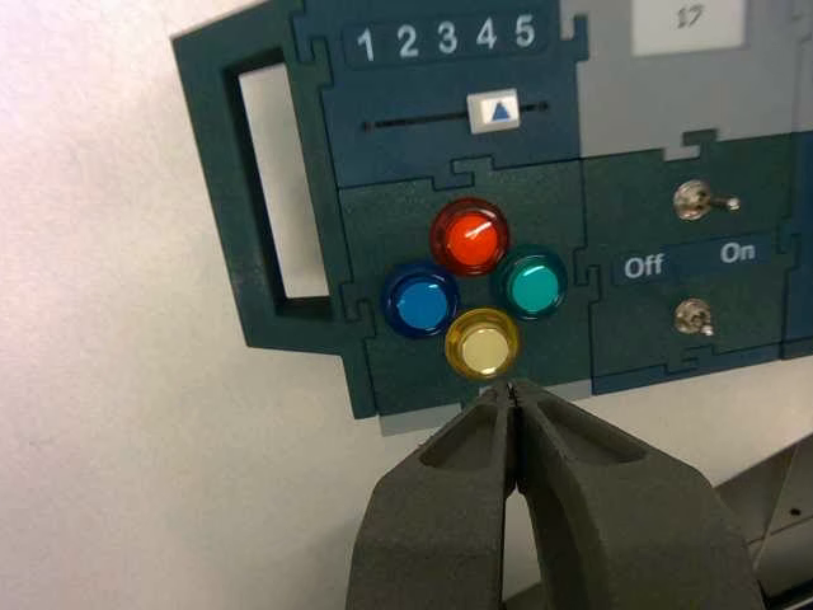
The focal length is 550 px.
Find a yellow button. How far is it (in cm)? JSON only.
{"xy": [482, 345], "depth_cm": 23.1}
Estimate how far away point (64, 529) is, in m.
0.319
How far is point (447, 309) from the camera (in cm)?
22.4
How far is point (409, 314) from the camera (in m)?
0.221
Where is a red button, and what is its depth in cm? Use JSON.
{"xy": [469, 237], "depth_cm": 21.7}
